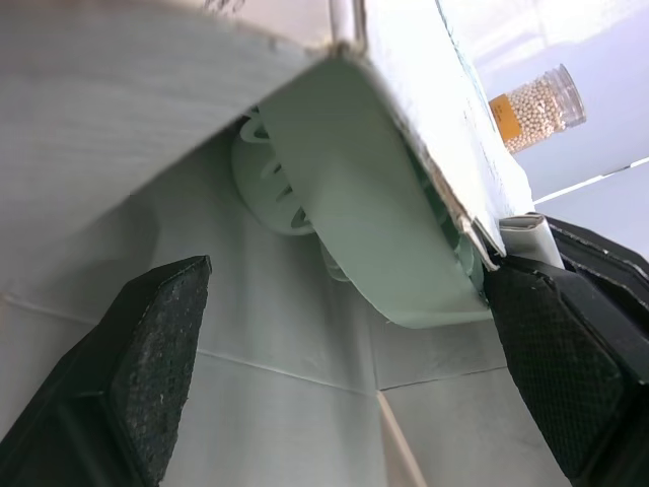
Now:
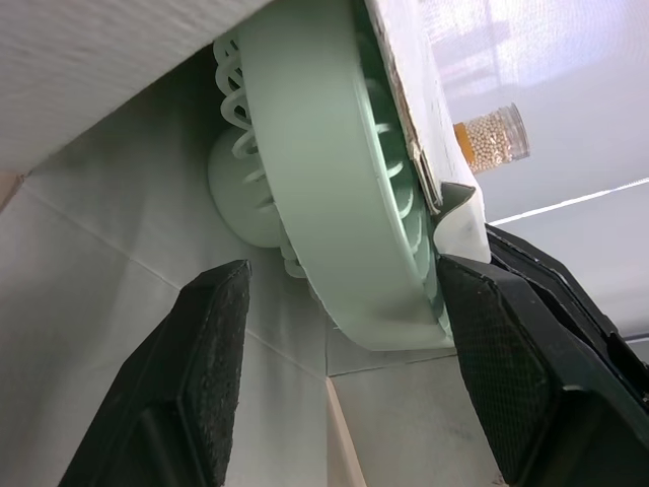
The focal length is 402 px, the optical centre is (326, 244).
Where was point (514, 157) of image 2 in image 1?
[568, 124]
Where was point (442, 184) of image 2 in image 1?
moved
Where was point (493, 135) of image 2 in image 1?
[541, 103]
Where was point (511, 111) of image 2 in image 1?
[560, 73]
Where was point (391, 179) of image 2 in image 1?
moved
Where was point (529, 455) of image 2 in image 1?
on the gripper
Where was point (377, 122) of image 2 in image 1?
moved
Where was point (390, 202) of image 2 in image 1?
moved
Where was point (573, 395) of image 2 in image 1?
on the gripper
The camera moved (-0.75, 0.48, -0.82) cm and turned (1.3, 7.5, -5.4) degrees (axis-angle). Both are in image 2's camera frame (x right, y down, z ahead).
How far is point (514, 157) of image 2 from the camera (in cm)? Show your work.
Match in image 1: (568, 124)
Lens distortion: small
Corrected for the turn = (568, 124) rotated by (-1.3, -7.5, 5.4) degrees = (509, 161)
Shift in x = 509 - 514 = -5 px, too small to triangulate
Depth by eye ≈ 39.5 cm
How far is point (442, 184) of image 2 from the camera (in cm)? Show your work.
Match in image 1: it moved, so can't triangulate
Depth by eye ≈ 9.5 cm
